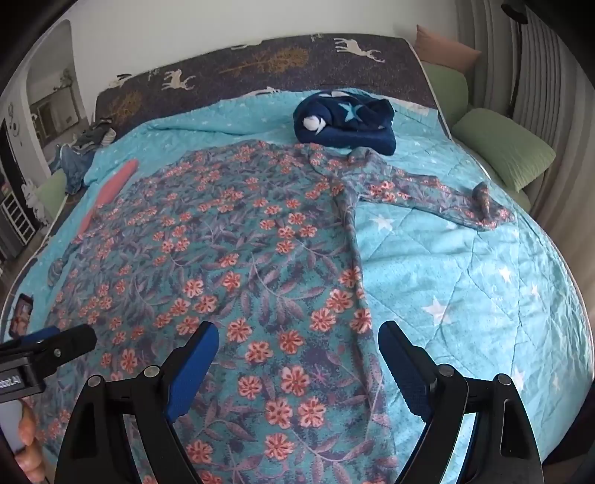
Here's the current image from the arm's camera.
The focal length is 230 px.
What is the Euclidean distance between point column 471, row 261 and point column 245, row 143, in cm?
43.5
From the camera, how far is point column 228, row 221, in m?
0.241
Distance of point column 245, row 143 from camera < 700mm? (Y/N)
Y.
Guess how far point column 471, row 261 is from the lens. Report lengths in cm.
20.1
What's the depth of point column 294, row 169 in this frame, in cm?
31.1
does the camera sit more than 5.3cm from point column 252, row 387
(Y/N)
Y.
